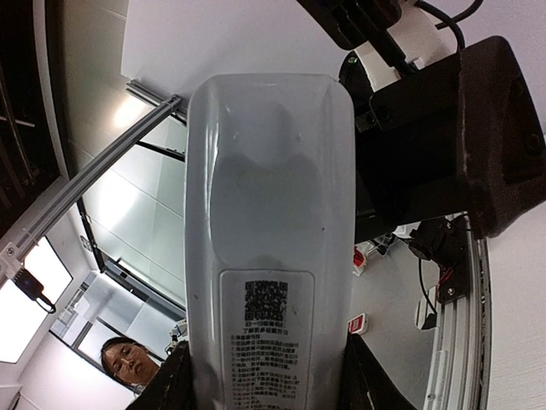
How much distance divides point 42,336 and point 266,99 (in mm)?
4430

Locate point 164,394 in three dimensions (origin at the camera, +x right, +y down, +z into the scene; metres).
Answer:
(-0.026, 0.048, 0.061)

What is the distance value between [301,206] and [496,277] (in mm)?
513

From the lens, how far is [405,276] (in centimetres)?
64.8

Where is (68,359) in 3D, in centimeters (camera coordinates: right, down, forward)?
(-261.0, 201.9, 288.6)

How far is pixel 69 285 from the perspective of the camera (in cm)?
325.6

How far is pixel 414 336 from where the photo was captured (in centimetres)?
49.5

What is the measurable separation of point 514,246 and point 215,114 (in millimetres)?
546

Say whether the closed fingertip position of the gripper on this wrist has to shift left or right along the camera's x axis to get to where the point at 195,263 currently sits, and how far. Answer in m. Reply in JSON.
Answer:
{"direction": "left", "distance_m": 0.019}

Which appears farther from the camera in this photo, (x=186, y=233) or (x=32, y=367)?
(x=32, y=367)

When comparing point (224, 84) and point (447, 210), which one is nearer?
point (224, 84)

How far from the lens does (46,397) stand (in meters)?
2.444

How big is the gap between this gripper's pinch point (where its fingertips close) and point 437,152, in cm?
10.9

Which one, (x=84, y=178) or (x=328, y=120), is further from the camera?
(x=84, y=178)

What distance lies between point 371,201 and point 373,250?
779 millimetres

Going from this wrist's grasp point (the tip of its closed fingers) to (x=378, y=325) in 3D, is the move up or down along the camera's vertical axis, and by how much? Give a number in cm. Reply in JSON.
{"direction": "down", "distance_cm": 23.6}

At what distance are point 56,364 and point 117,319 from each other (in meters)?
1.120

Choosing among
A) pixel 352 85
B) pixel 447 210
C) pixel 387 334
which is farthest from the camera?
pixel 387 334

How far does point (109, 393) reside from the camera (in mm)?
2877

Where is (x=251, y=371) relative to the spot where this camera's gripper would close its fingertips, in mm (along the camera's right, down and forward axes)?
(-4, -6, -20)

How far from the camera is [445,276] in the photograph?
0.496 m

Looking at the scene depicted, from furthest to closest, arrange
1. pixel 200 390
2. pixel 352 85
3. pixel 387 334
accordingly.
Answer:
pixel 387 334, pixel 352 85, pixel 200 390

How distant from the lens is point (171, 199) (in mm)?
1852

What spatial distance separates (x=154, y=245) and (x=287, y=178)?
106.10 inches

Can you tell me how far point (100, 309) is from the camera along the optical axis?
3424 mm

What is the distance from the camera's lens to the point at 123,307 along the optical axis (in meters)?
3.549

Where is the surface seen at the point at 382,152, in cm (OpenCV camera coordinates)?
(5.6, -2.6, 13.3)
